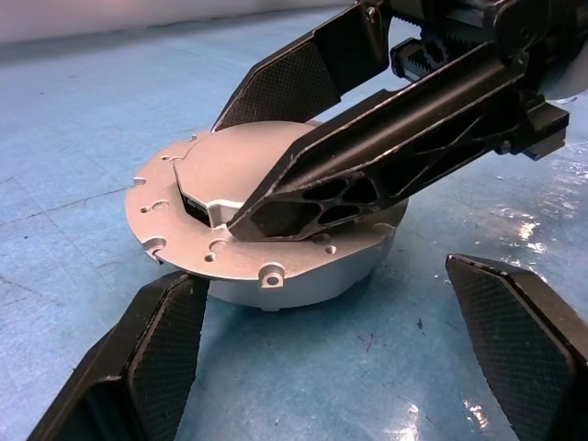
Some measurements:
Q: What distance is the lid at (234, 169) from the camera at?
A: I'd estimate 112 mm.
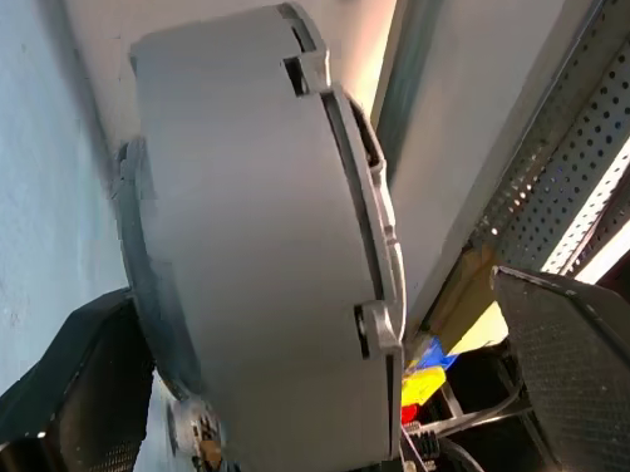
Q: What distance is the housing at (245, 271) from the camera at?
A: I'd estimate 74 mm.
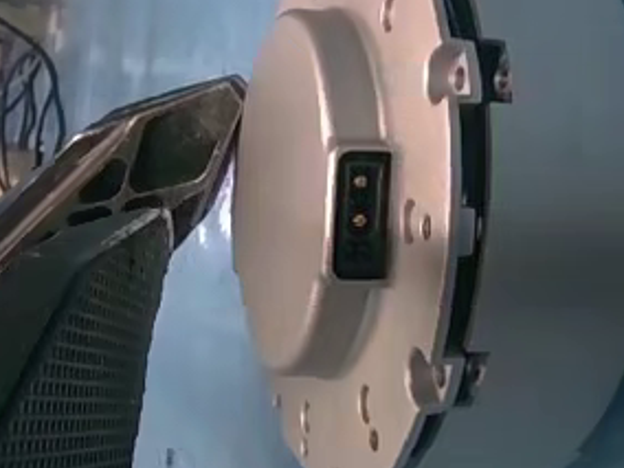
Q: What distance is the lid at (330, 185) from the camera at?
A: I'd estimate 113 mm.
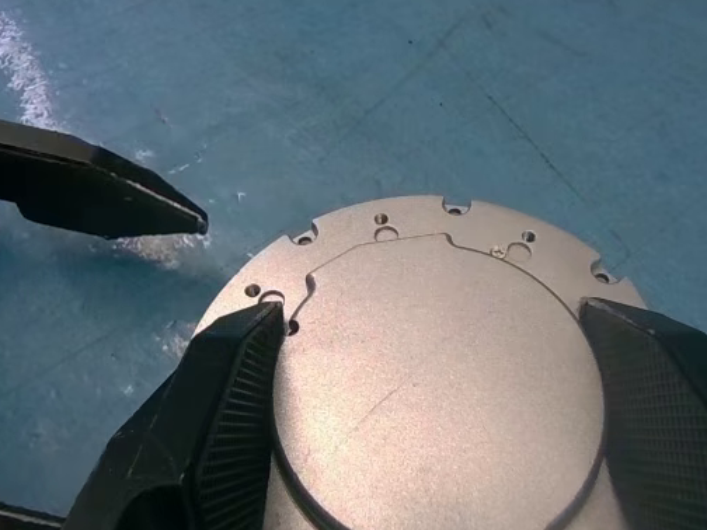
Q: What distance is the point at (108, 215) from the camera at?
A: I'd estimate 142 mm.
